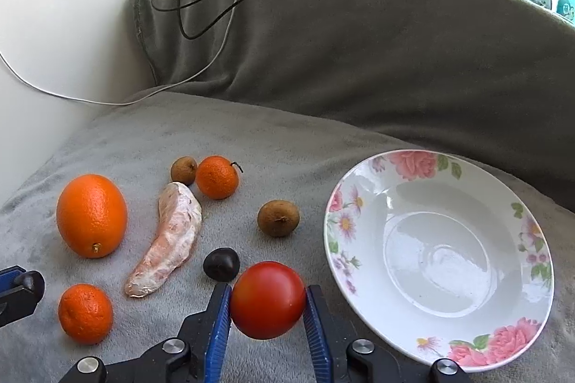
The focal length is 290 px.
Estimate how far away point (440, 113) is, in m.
0.254
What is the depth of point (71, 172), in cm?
30.4
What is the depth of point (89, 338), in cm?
14.6
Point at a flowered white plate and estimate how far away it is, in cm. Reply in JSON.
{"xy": [436, 254], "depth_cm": 17.9}
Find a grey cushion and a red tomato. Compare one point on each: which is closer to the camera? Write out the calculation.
Grey cushion: pixel (428, 57), depth ≈ 22.1 cm
Red tomato: pixel (268, 296), depth ≈ 10.6 cm
Depths: 10.6 < 22.1
Answer: red tomato
